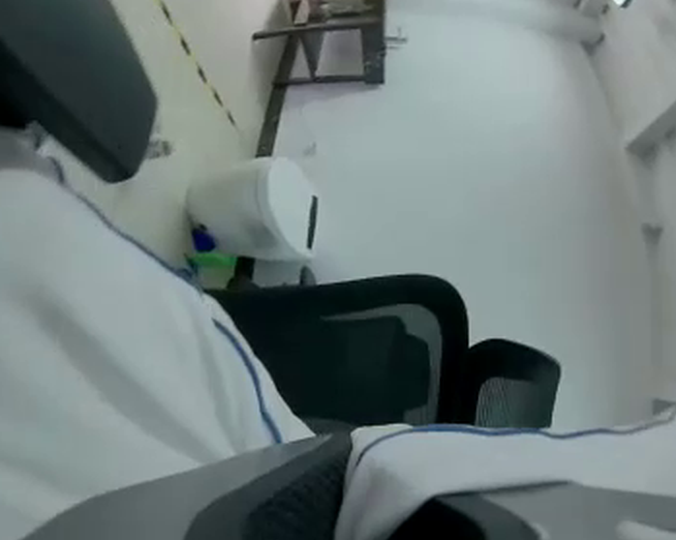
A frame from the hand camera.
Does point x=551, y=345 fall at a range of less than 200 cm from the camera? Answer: Yes
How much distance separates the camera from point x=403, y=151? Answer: Roughly 182 cm
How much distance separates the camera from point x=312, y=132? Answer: Roughly 195 cm
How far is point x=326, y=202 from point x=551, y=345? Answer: Roughly 160 cm
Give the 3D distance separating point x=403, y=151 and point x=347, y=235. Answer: Roughly 67 cm
